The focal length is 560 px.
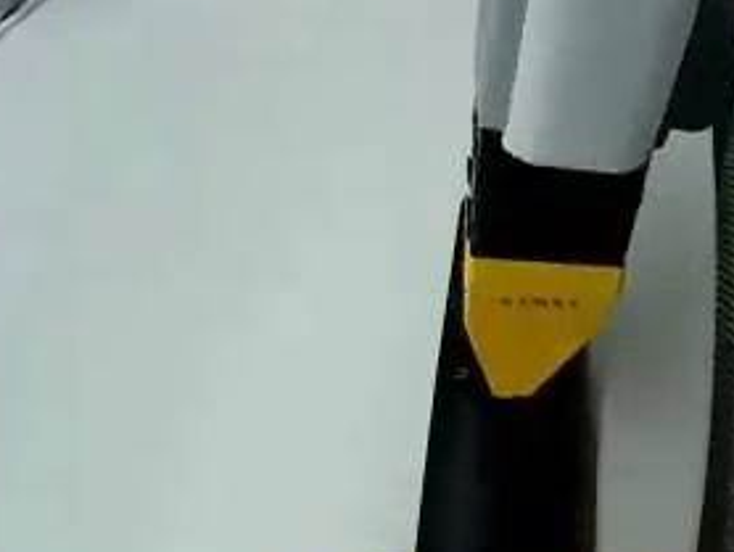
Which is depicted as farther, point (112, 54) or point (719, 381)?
point (112, 54)

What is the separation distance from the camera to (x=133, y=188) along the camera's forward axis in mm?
238

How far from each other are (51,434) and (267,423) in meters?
0.087

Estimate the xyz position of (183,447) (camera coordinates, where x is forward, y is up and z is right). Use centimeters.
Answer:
(15.8, -5.0, -5.8)

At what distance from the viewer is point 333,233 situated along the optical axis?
0.195 m

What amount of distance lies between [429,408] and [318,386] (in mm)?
33

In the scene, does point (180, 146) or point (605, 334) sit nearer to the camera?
point (605, 334)

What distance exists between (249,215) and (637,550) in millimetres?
172

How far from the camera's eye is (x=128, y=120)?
27.8 centimetres

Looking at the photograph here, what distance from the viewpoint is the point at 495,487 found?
120 millimetres

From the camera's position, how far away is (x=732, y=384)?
132 millimetres

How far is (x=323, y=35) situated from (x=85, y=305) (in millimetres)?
185

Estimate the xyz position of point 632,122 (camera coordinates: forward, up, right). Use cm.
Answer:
(5.9, 1.9, 3.1)

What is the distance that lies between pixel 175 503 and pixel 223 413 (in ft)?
0.102

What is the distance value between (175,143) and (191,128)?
0.012m

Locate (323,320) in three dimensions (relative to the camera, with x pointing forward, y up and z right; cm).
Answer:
(17.4, -1.4, -1.4)

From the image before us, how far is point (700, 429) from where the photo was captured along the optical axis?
0.415 ft

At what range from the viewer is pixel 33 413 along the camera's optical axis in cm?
17.8

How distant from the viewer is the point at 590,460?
0.130 metres

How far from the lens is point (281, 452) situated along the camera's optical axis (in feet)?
0.495

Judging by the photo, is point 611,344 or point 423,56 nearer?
point 611,344

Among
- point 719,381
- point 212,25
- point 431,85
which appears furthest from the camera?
point 212,25

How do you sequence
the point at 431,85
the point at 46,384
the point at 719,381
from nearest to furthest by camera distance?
the point at 719,381 < the point at 46,384 < the point at 431,85
